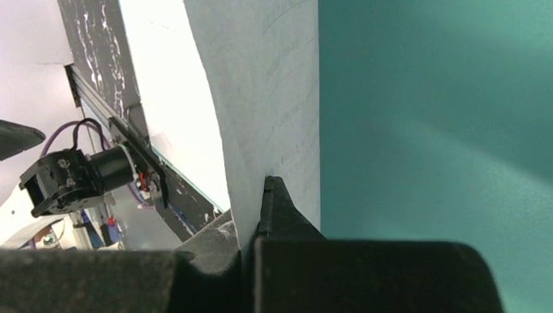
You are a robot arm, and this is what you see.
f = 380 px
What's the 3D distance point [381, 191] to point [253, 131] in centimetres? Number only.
12.4
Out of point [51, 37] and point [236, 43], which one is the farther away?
point [51, 37]
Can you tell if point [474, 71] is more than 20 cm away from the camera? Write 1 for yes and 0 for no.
0
